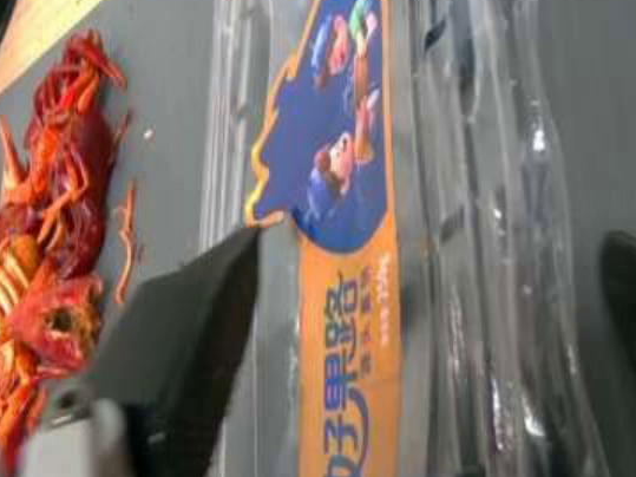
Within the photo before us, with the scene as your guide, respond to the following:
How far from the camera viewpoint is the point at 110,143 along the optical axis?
1.032ft

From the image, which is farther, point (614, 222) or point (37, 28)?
point (37, 28)

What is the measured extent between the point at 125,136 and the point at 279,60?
0.119 metres

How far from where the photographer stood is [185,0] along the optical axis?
321mm

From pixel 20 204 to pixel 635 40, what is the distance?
30.7cm

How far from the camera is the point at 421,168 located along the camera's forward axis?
0.546 feet

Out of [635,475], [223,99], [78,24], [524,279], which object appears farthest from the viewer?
[78,24]

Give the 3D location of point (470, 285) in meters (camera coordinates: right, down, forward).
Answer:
(0.040, 0.009, 0.146)

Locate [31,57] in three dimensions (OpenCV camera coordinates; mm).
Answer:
(-227, -109, 486)

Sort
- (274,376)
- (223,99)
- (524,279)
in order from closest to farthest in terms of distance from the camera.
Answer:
(524,279), (274,376), (223,99)

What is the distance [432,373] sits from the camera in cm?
14.6

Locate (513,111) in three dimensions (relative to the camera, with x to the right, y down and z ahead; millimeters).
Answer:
(54, -26, 154)

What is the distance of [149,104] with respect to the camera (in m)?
0.312

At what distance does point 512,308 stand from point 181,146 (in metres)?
0.184

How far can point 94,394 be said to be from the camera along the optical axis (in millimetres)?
93

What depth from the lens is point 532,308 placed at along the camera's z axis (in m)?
0.135

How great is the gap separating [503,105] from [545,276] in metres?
0.041

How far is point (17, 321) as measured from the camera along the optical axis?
281mm

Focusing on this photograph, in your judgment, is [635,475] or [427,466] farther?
[427,466]

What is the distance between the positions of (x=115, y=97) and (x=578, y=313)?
0.287m

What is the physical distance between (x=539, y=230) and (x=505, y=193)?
13mm

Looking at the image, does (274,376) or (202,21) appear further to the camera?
(202,21)

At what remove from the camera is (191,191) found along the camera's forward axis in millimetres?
259
